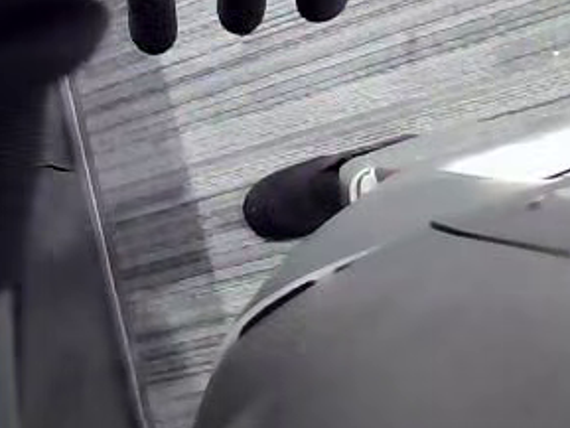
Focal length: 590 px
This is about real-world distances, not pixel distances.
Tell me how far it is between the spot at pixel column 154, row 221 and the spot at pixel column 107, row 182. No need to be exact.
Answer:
Somewhere around 0.07m.
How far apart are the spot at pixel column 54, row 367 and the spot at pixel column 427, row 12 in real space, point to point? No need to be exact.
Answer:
They're about 0.45m apart.
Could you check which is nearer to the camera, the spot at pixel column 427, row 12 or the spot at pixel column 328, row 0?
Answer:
Going with the spot at pixel column 328, row 0.
